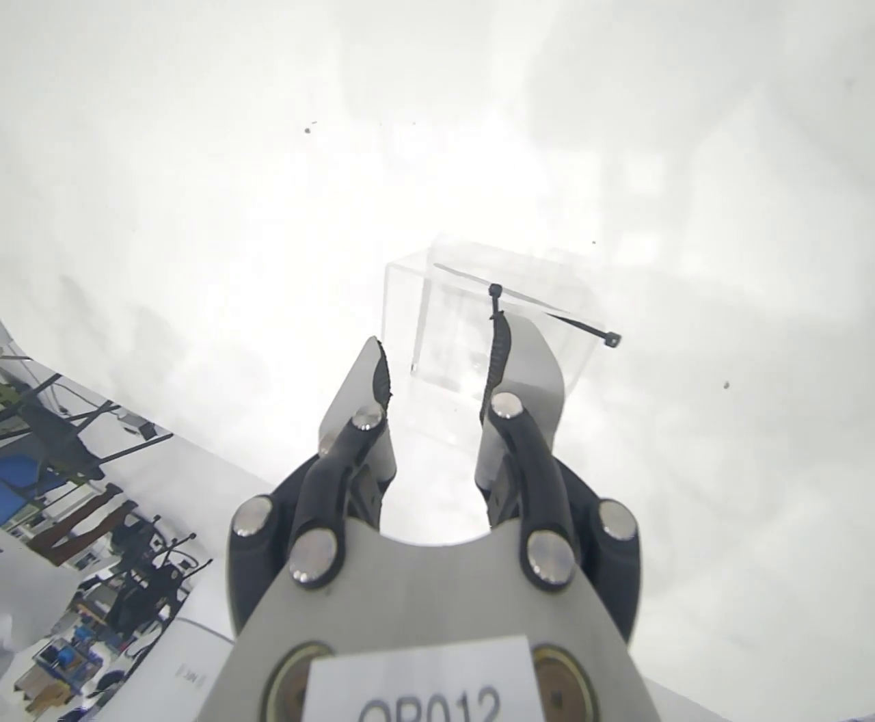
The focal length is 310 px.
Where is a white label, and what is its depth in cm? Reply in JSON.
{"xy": [484, 680], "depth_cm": 4.3}
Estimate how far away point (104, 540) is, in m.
2.68
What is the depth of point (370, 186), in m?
0.16
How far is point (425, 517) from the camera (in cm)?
28.1
